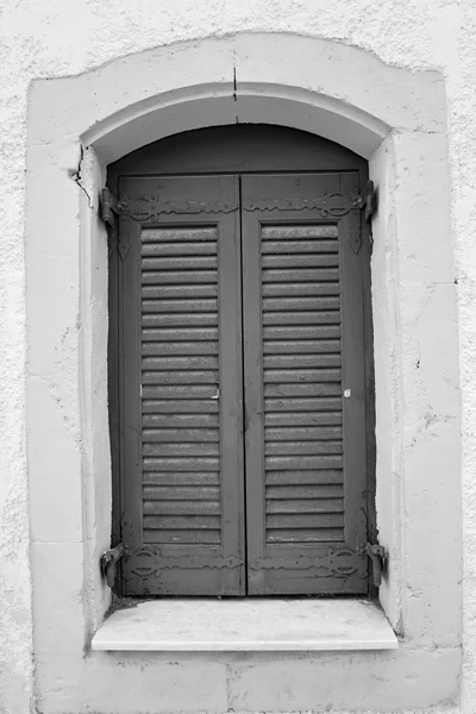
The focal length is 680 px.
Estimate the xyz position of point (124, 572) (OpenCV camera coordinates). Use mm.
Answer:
(-519, 986, 3092)

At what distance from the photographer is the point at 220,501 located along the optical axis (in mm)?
3078

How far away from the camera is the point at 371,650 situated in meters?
2.76

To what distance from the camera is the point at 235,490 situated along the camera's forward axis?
3.07 meters

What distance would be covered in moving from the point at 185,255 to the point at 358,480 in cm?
129

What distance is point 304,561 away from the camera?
305 centimetres

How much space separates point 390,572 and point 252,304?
131 cm

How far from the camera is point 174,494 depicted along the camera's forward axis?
10.1ft

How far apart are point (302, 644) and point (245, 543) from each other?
0.53 m

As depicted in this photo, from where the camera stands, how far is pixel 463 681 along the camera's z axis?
9.02ft

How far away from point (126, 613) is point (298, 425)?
1116mm

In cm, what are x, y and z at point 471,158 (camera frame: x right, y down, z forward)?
(96, -82, 279)

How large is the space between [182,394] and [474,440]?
1.27 metres

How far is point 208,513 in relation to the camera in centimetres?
307

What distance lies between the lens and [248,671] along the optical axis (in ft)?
9.12

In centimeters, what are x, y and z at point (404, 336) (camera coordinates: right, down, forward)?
(68, -9, 278)

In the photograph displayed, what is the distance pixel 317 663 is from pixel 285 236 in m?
1.84

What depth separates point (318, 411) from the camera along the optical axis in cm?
308
